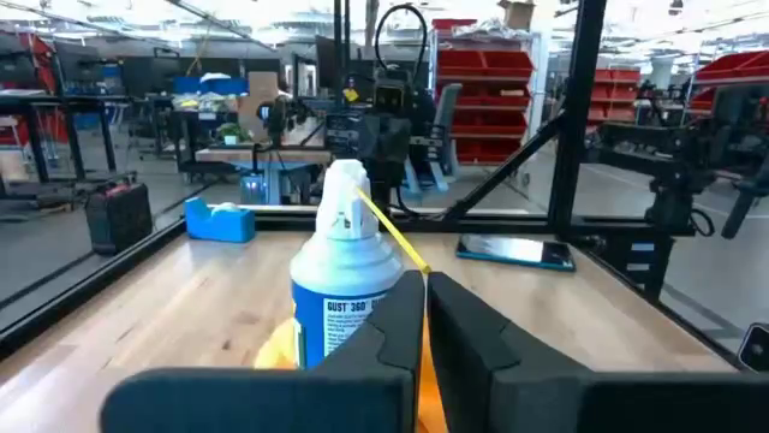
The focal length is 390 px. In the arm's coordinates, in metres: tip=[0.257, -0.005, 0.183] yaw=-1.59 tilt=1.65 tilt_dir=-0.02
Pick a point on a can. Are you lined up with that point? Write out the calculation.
Can: pixel (347, 277)
Going straight down, the gripper lands: below the picture
Offset right in the picture ≈ -0.031 m
Offset up in the picture ≈ 0.092 m
Picture right, in the arm's axes = (cos(yaw), sin(yaw)) = (cos(-1.59), sin(-1.59)) = (-0.019, -1.000)
Picture up, in the arm's axes = (-sin(yaw), cos(yaw)) = (1.000, -0.019)
Move = offset right * picture right + offset up * picture up = -0.031 * (-0.019, -1.000) + 0.092 * (1.000, -0.019) = (0.093, 0.029) m
Target = tip + move = (0.257, -0.005) + (0.093, 0.029) = (0.350, 0.024) m
Length of the move = sqrt(0.093^2 + 0.029^2) = 0.097 m
Lined up (within 0.02 m)? 0.097 >= 0.02, so no
